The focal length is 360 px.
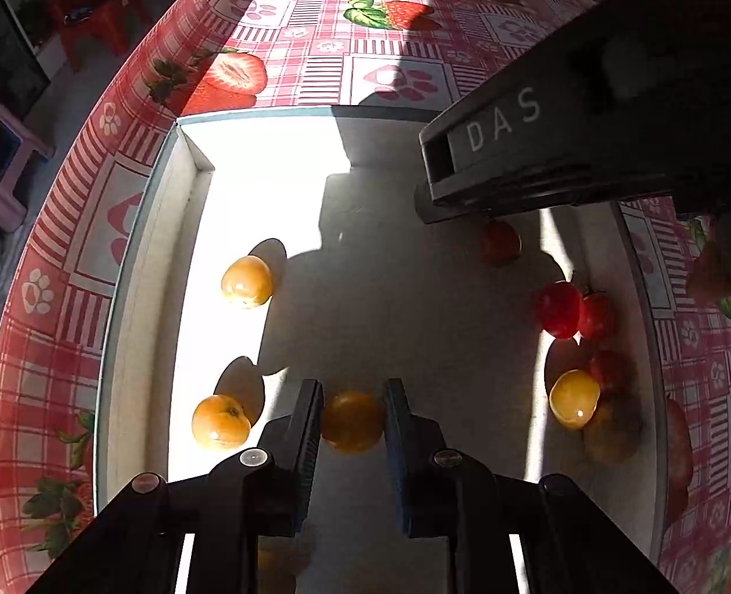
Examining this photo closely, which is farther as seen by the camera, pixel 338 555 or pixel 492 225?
pixel 492 225

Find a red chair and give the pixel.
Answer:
(89,12)

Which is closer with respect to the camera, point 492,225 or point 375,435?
point 375,435

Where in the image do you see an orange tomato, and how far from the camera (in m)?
[351, 423], 0.111 m

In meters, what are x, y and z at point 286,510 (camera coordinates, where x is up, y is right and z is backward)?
(-0.044, -0.016, -0.063)

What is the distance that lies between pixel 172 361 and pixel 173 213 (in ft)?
0.217

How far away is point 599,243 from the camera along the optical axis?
0.148m

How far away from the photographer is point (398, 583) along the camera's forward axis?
4.08 inches

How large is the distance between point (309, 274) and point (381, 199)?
0.050 m

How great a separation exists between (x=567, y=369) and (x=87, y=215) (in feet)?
0.741

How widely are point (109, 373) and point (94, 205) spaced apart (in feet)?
0.277

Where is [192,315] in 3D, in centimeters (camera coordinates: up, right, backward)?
(-0.8, -7.3, -13.8)

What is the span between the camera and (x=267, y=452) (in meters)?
0.075

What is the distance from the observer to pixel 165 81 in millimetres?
165

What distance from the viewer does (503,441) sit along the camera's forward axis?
4.95 inches

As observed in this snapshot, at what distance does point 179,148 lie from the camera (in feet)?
0.453

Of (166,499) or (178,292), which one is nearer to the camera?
(166,499)

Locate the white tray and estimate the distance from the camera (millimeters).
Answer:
(141, 273), 118 millimeters

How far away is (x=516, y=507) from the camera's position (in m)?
0.063

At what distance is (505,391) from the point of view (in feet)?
0.437
